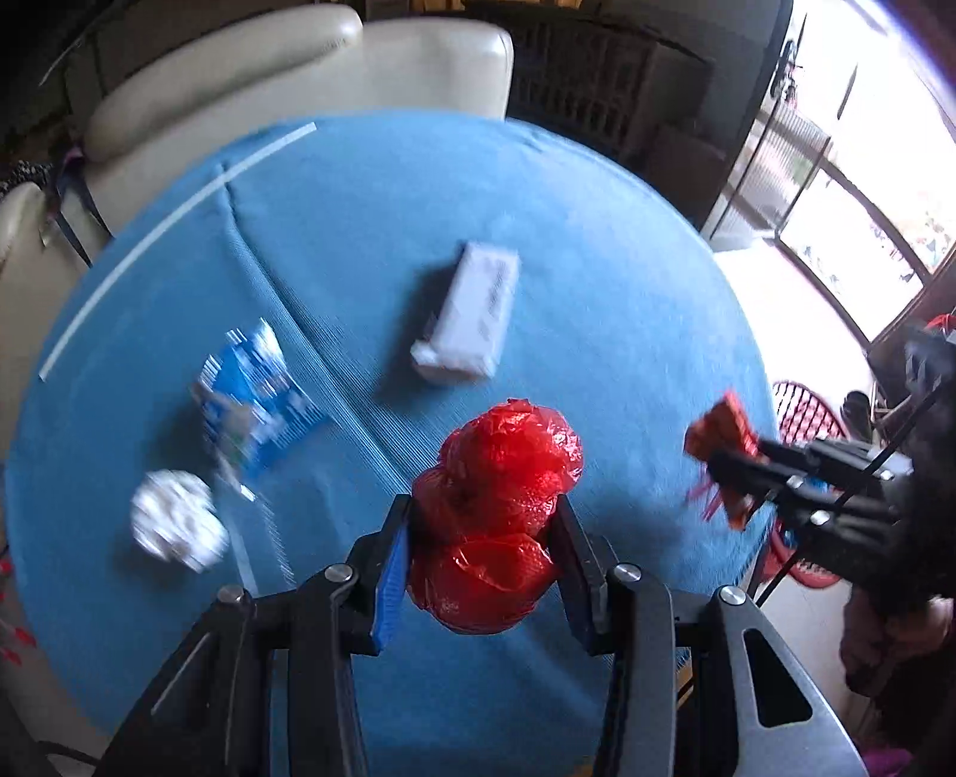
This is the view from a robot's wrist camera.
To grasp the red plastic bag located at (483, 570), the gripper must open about 3.9 cm.
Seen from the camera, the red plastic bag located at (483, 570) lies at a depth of 8.9 cm.
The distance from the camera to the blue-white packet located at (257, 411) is 17.2 cm.
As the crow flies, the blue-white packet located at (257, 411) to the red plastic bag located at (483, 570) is 15.2 cm.
